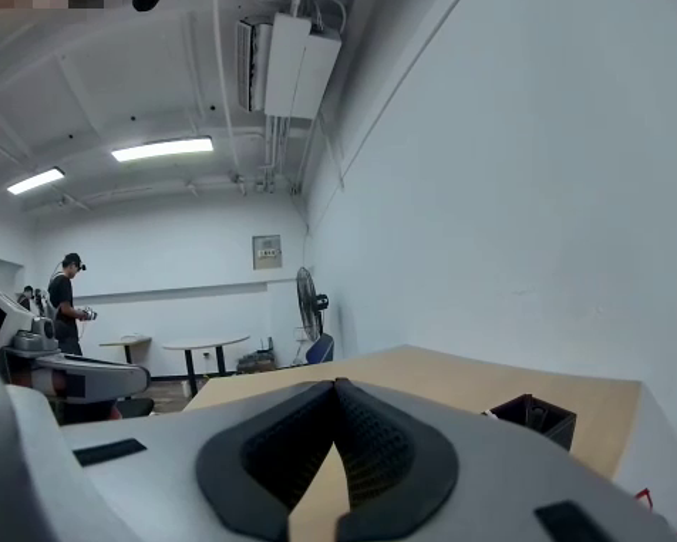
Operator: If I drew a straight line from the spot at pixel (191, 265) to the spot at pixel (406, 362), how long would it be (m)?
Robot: roughly 3.378 m
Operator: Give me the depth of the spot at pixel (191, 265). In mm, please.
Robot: roughly 2966 mm
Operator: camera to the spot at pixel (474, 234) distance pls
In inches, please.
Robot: roughly 26.9 in
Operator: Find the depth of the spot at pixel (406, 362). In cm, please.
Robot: roughly 81.9 cm
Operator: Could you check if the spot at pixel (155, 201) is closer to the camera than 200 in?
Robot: yes
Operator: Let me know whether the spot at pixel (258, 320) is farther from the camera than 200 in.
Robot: no
